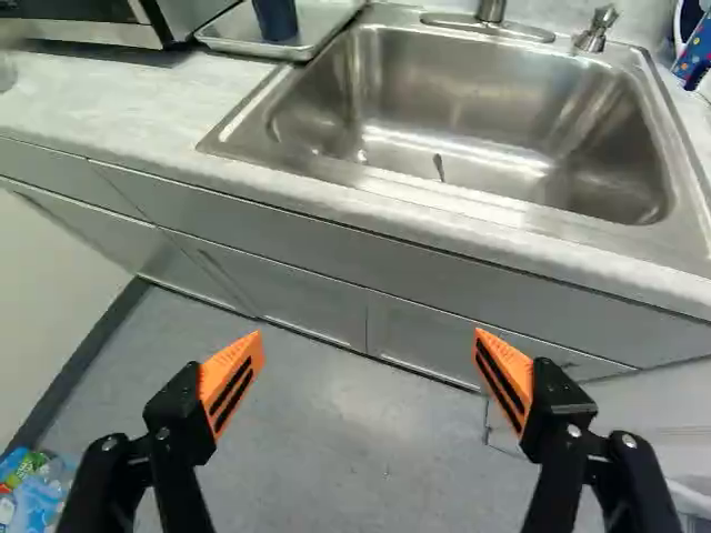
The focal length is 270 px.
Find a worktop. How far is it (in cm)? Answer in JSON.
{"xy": [123, 106], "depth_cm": 39.5}
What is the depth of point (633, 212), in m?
0.352
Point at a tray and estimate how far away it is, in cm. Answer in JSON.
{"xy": [230, 39], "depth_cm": 45.0}
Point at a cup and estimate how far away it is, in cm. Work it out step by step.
Pixel: (274, 21)
Edges: (259, 22), (297, 22)
Size in pixels = 297 - 259 = 38 px
Actual size ≈ 6.5 cm
Distance = focal length * actual size / size in pixels = 270 * 6.5 / 38 = 46.2 cm
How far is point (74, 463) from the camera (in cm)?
82.2
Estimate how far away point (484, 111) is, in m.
0.574
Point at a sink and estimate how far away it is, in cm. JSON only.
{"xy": [478, 123], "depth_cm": 59.5}
